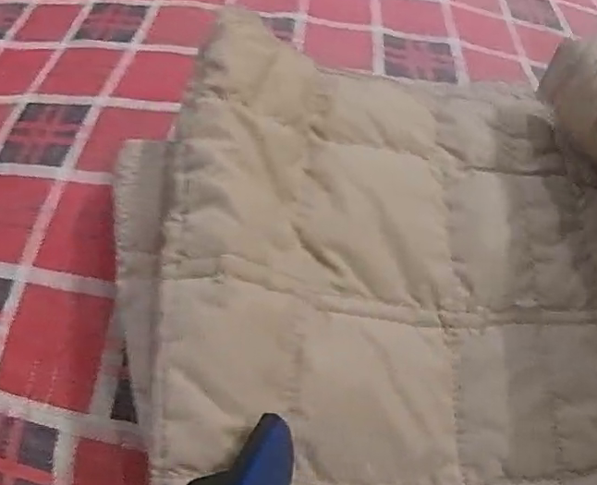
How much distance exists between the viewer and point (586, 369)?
0.15 metres

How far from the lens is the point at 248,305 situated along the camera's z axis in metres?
0.15

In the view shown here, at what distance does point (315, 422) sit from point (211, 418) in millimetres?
27

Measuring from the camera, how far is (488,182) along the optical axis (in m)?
0.20

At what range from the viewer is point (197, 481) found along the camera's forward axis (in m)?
0.10

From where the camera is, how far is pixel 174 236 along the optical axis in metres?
0.16

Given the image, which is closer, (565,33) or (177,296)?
(177,296)

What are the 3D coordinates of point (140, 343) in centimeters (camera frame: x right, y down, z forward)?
(-4.7, 2.8, 16.0)

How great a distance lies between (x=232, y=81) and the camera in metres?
0.19

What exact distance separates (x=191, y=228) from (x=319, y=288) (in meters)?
0.04

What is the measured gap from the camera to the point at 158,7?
31.9 cm

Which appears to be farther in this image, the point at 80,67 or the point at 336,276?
the point at 80,67

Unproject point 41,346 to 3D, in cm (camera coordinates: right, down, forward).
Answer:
(-9.5, 3.5, 18.7)

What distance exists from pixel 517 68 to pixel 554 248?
17.5 centimetres

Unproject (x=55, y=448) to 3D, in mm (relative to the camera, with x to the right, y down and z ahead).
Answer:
(-84, 64, 167)

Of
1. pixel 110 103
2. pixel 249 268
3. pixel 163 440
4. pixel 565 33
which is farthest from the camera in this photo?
pixel 565 33

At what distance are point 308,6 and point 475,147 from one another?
18.4 cm

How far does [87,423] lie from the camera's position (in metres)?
0.17

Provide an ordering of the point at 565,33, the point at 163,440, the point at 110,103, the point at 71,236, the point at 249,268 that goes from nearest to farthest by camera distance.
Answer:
the point at 163,440 → the point at 249,268 → the point at 71,236 → the point at 110,103 → the point at 565,33

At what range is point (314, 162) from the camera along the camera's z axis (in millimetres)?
194

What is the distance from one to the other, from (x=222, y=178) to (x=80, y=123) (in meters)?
0.12

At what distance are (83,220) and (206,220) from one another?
8.2 cm

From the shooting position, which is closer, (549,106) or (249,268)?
(249,268)
